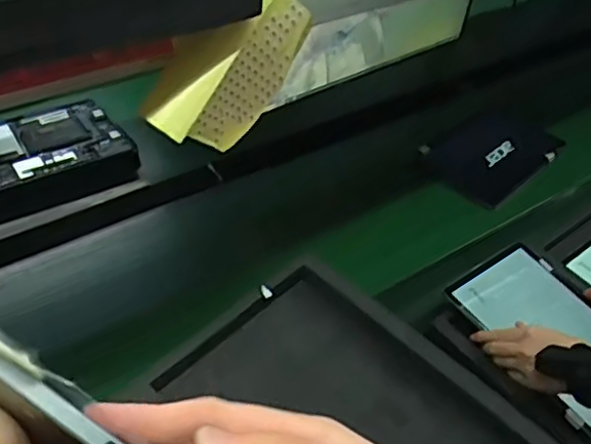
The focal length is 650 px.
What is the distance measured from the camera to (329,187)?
1527 millimetres

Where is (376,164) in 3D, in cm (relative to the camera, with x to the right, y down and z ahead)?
(18.1, -12.7, 145.1)

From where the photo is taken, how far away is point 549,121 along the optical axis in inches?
45.93

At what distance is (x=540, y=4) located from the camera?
3.694ft

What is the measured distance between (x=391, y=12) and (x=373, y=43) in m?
0.059

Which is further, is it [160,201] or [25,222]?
[160,201]

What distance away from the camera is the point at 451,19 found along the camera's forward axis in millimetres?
1284

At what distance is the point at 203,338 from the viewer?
58.0 centimetres

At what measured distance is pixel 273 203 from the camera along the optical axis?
159.4cm

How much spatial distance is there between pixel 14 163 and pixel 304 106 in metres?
0.682

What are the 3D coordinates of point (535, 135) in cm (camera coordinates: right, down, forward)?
(43.4, -15.6, 116.9)

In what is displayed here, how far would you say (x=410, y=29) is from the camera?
117.8 centimetres

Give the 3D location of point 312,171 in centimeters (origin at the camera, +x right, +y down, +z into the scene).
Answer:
(4.2, -11.7, 154.0)

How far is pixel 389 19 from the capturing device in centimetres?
112.3

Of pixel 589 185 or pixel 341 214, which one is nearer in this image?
pixel 589 185

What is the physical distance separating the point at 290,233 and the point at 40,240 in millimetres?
683

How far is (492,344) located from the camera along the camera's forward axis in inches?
29.16

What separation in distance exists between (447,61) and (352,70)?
32.6cm

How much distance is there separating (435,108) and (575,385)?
834 millimetres

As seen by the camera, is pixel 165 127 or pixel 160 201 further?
pixel 160 201

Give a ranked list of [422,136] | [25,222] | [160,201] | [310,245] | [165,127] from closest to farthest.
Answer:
[165,127] < [25,222] < [160,201] < [422,136] < [310,245]

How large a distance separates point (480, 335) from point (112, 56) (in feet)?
1.757

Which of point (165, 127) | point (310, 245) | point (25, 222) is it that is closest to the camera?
point (165, 127)
